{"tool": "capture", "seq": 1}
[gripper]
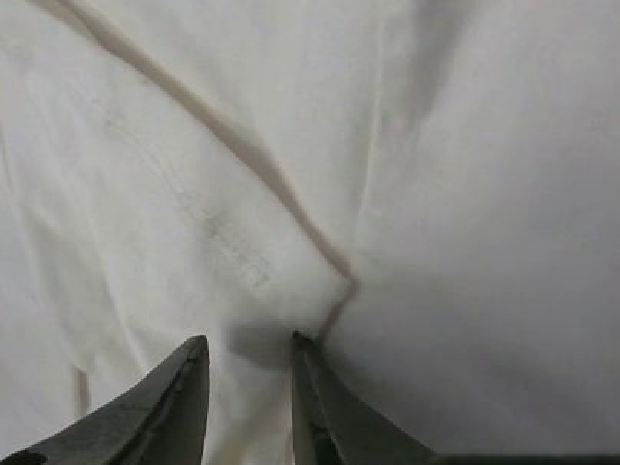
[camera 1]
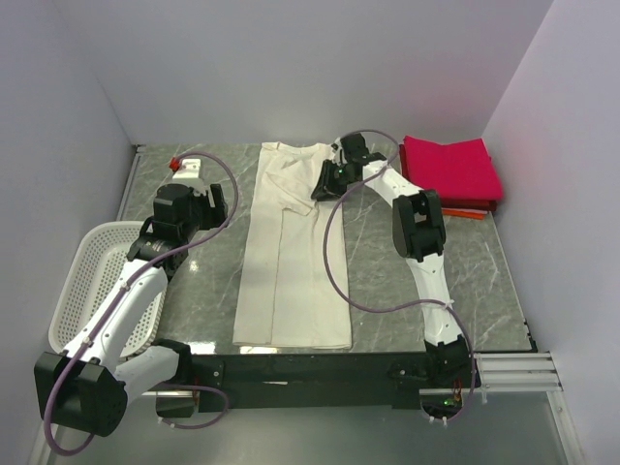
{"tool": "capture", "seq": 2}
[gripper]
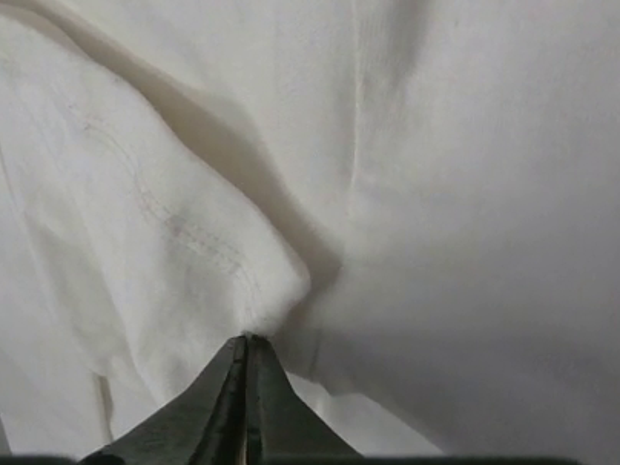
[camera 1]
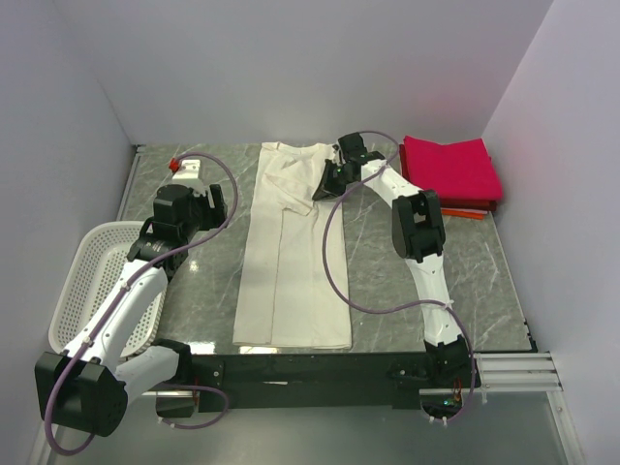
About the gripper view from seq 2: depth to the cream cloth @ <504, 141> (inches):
4.0
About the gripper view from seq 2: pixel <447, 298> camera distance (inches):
4.7
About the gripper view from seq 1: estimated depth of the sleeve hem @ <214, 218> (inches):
6.1
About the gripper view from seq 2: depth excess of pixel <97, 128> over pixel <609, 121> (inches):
2.5
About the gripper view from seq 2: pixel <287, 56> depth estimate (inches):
4.7
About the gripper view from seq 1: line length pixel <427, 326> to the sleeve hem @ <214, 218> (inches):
2.4
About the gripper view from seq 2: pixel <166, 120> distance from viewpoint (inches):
5.6
